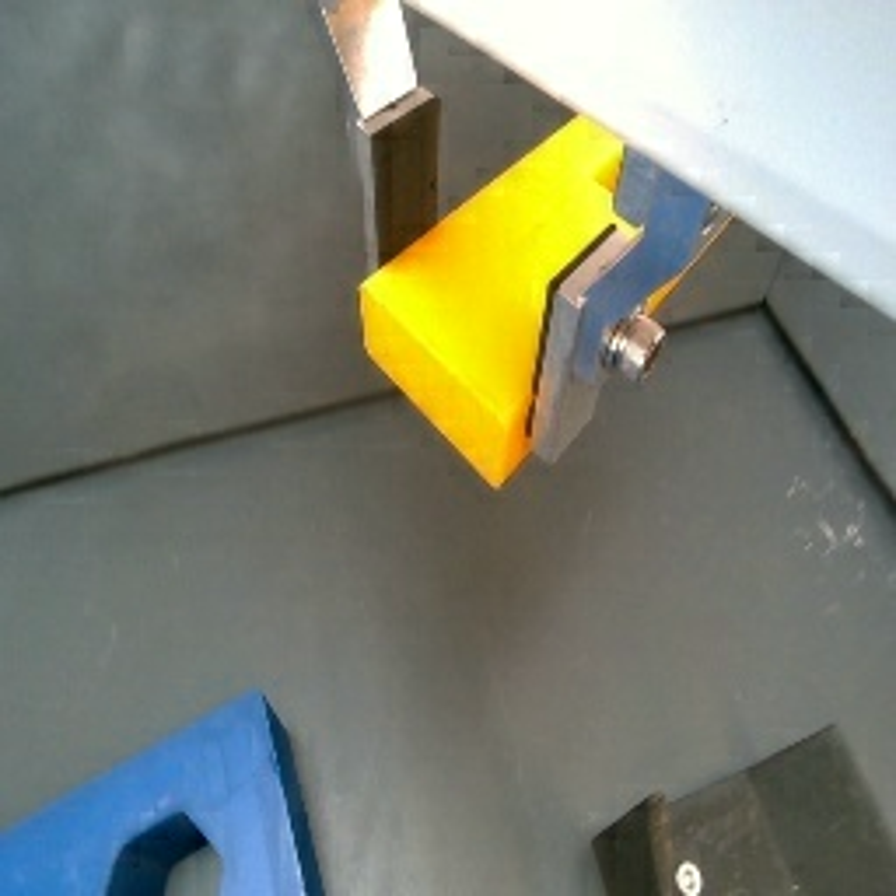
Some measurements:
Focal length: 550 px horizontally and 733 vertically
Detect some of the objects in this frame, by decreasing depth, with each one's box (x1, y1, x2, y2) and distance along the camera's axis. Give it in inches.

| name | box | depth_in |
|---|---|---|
| blue plastic part | [0, 693, 322, 896] | 8.1 |
| blue plastic part | [574, 147, 710, 382] | 4.0 |

